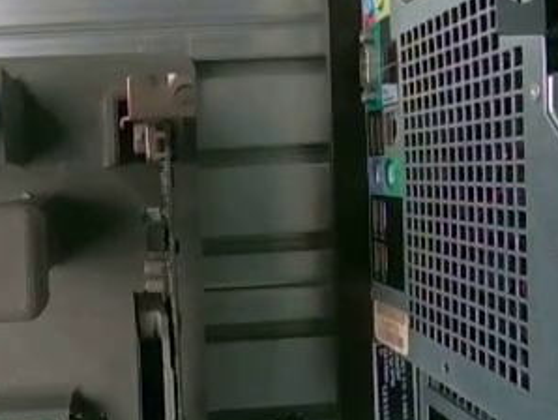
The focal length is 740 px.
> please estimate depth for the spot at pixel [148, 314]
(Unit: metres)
~0.254 metres
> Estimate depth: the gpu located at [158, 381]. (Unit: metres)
~0.250 metres
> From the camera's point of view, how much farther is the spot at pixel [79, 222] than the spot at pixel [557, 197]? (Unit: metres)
~0.126 metres
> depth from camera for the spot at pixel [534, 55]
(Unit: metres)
~0.197 metres
